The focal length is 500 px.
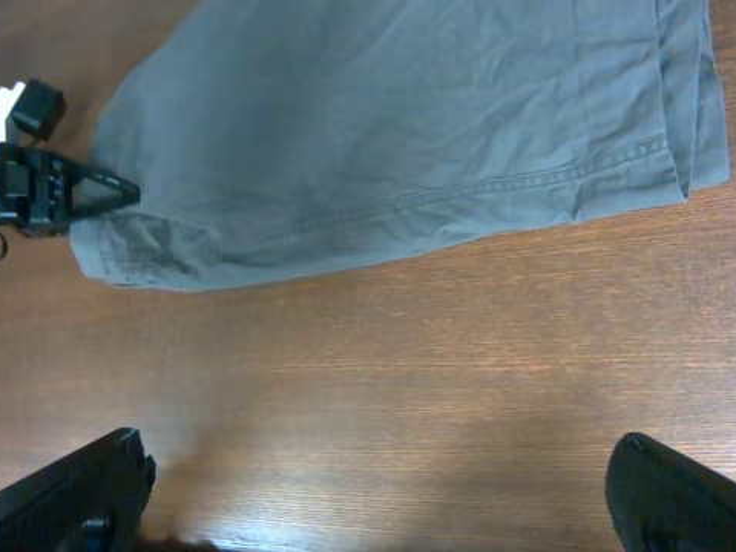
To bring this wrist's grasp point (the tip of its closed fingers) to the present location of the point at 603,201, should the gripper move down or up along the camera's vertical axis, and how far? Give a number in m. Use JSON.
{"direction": "up", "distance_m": 0.081}

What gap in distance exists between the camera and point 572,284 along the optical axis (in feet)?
1.065

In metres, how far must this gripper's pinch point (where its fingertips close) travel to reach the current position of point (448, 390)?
0.267

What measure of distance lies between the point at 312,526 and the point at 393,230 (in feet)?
0.774

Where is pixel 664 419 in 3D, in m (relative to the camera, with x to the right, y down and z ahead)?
(0.178, 0.086, 0.293)

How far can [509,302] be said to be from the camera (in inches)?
13.39

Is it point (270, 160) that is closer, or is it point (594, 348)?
point (594, 348)

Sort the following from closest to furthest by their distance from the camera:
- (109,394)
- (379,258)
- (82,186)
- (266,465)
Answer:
(379,258) → (266,465) → (82,186) → (109,394)

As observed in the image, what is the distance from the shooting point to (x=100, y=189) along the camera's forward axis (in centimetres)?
45.5

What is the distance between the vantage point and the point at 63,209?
17.31 inches

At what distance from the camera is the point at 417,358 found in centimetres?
36.4

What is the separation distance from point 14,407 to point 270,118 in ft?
1.414

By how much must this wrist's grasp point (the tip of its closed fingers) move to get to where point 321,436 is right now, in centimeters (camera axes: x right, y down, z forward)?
(-3.8, 9.1, 29.5)

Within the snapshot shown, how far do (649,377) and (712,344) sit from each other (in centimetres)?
4.0

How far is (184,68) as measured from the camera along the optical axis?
1.584 feet

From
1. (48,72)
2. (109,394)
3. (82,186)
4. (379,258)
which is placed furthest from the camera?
(48,72)

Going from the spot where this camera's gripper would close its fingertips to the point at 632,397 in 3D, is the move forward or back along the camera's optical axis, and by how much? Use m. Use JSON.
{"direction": "forward", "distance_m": 0.207}

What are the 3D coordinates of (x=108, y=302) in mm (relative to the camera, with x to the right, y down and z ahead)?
(-265, 27, 510)

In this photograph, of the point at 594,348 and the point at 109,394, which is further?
the point at 109,394

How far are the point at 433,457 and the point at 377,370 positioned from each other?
7.4cm

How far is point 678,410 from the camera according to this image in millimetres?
291

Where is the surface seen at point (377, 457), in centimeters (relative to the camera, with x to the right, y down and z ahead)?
(0.8, 13.4, 36.8)

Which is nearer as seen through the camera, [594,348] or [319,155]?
[594,348]

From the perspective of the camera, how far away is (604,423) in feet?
1.006

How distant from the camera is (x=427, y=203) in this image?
1.195 feet

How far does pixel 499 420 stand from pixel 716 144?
0.713 feet

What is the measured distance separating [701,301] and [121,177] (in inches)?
18.54
